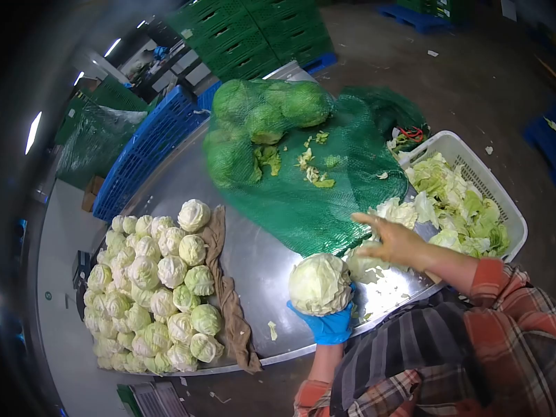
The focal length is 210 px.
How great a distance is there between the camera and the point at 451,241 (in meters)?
0.381

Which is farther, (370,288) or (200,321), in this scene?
(200,321)

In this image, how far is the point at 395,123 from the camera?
101.2cm

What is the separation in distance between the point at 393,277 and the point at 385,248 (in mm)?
175

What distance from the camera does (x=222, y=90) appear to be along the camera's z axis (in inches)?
25.32

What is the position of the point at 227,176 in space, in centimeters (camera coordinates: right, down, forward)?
(-16.3, -10.2, 67.5)

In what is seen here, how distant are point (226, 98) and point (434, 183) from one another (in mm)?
827

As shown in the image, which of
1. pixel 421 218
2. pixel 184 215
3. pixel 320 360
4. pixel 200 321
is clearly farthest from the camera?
pixel 184 215

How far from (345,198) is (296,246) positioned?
0.186 metres

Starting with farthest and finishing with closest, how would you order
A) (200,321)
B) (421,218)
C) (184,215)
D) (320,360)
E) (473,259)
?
1. (184,215)
2. (200,321)
3. (421,218)
4. (320,360)
5. (473,259)

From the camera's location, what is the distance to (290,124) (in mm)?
643

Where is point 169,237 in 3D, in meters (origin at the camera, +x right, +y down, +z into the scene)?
(-0.418, 0.106, 0.739)

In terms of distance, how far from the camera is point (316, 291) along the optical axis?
317mm

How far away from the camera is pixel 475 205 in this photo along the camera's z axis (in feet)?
1.932

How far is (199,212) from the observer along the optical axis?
736mm

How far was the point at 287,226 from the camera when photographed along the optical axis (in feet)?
1.834

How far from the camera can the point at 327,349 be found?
34.4cm

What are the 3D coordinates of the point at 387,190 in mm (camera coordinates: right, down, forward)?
(290, -48, 516)

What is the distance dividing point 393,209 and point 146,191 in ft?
4.874

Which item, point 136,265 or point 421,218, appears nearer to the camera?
point 421,218

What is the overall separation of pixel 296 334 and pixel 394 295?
285mm

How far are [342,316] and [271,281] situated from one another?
27.5 centimetres

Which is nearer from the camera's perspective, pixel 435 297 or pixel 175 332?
pixel 435 297
